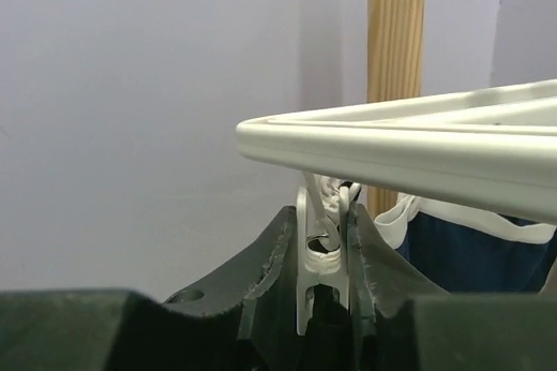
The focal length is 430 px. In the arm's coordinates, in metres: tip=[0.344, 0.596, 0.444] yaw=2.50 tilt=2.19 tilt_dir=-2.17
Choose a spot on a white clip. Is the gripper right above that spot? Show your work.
White clip: pixel (316, 265)
Where the gripper would land: (324, 215)
Gap right in the image: about -0.002 m
Gap up in the image: about -0.011 m
Image right, in the arm's axes = (cos(yaw), sin(yaw)) = (cos(2.50), sin(2.50)) = (-0.801, 0.598)
Image up, in the arm's axes = (-sin(yaw), cos(yaw)) = (-0.598, -0.801)
Move = gap right * image right + gap up * image up = -0.002 * (-0.801, 0.598) + (-0.011) * (-0.598, -0.801) = (0.008, 0.008) m
Goal = tip + move = (0.344, 0.596) + (0.008, 0.008) = (0.352, 0.604) m
Length of the move = sqrt(0.008^2 + 0.008^2) = 0.011 m
Lined up (within 0.02 m)? 0.011 < 0.02, so yes
